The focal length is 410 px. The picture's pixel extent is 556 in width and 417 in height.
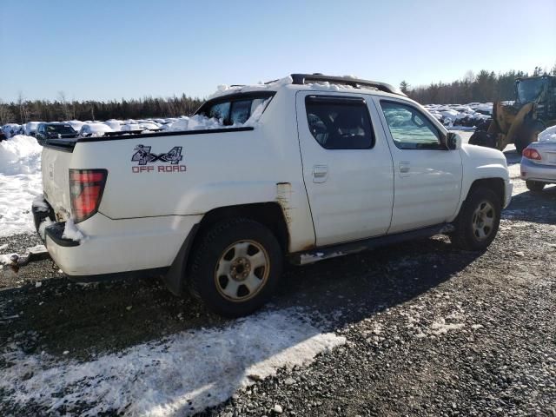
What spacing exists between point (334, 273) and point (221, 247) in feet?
5.54

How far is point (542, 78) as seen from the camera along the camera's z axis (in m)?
15.9

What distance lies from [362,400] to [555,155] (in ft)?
26.4

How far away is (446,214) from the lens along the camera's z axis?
480 centimetres

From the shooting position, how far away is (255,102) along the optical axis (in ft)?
12.9

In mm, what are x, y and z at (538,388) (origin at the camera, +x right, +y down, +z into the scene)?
(1650, 1143, 2580)

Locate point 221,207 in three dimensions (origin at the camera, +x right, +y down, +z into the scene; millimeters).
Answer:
(-453, -10, 3236)

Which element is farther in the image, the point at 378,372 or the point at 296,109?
the point at 296,109

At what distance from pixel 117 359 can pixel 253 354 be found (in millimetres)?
946

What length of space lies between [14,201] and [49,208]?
4.59m

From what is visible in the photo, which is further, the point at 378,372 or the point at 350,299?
the point at 350,299

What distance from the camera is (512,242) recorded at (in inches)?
220

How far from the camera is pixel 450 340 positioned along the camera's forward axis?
3135 millimetres

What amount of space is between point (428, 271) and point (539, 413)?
2241 millimetres

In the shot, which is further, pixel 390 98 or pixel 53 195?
pixel 390 98

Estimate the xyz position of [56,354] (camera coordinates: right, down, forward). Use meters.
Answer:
(-1.58, 1.05, 2.91)

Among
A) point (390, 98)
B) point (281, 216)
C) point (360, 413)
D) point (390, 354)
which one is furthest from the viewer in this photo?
point (390, 98)

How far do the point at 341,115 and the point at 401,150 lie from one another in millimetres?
783

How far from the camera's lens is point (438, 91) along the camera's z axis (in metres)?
71.5

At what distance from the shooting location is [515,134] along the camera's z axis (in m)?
15.4

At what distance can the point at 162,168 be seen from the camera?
295 cm

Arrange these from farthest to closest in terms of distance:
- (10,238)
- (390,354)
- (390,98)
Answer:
(10,238), (390,98), (390,354)

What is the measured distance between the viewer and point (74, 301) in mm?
3725
